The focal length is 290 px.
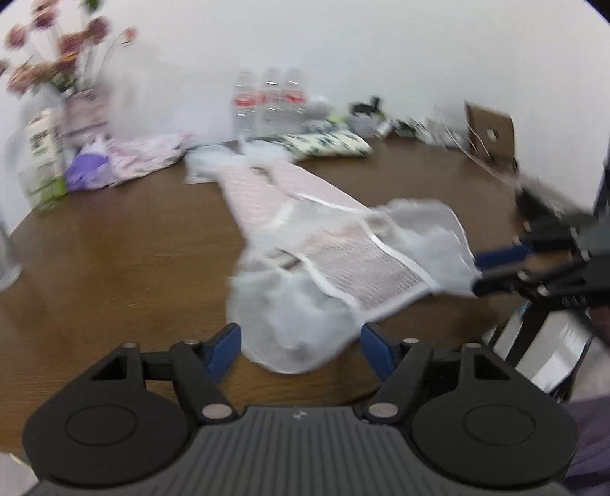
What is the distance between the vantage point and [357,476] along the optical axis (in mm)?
39

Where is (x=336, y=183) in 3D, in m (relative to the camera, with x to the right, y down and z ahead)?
(0.058, -0.122, 0.460)

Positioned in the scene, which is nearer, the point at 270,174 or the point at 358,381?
the point at 358,381

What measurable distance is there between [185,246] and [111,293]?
9.9cm

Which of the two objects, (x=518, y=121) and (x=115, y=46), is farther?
(x=518, y=121)

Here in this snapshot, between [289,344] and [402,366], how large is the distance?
110mm

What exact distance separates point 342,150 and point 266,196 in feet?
0.948

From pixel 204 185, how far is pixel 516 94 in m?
1.364

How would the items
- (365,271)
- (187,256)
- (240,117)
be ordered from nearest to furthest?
(365,271)
(187,256)
(240,117)

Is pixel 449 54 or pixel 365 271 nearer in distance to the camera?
pixel 365 271

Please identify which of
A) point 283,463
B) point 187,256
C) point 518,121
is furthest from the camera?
point 518,121

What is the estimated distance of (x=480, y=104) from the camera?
911 mm

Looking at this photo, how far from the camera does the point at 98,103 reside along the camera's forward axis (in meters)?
0.504

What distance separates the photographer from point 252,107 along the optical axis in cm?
71.6

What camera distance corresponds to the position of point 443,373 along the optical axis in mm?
80

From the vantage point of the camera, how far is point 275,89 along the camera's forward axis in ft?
2.327

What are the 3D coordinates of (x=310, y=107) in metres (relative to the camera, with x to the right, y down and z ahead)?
(0.026, -0.436, 0.756)

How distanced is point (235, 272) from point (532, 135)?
1374 mm

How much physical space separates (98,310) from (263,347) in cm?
16.9

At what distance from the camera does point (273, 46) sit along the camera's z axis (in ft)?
2.162

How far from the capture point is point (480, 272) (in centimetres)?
22.4

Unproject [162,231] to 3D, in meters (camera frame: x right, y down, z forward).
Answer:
(-0.175, -0.032, 0.330)

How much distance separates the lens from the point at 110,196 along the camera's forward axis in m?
0.447
